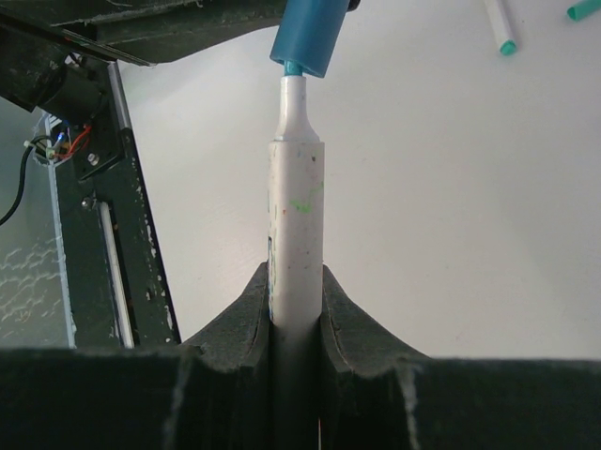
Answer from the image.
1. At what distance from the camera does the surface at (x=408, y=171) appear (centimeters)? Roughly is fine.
35 centimeters
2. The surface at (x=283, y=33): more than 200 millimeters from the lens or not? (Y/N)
N
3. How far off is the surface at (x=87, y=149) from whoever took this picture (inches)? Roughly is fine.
20 inches
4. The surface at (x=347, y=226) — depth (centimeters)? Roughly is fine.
36 centimeters
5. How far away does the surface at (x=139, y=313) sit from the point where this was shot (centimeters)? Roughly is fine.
41 centimeters
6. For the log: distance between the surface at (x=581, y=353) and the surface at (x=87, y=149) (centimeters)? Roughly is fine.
54 centimeters
